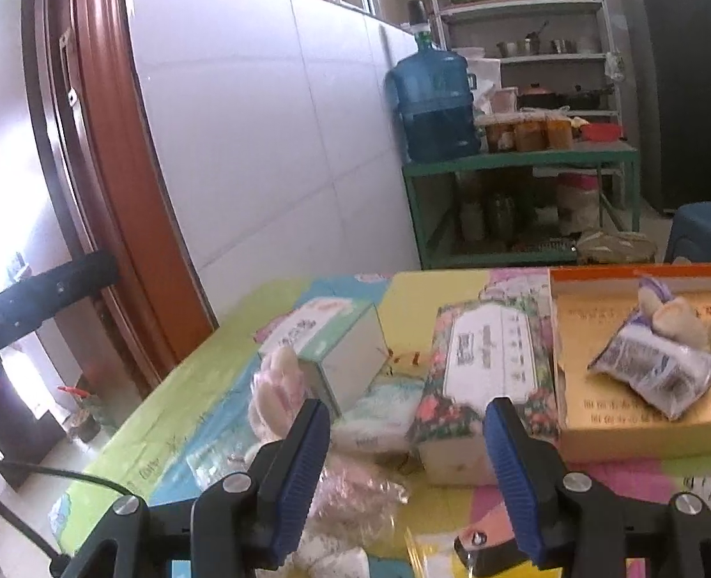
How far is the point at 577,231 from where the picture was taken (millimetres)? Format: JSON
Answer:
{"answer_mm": 1653}
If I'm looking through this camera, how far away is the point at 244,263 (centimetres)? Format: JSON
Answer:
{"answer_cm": 62.9}
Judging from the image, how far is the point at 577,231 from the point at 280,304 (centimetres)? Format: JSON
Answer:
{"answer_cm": 162.9}
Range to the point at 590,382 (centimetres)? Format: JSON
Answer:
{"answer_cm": 25.5}
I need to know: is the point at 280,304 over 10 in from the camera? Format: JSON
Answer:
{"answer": true}
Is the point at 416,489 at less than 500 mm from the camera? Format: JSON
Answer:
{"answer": true}
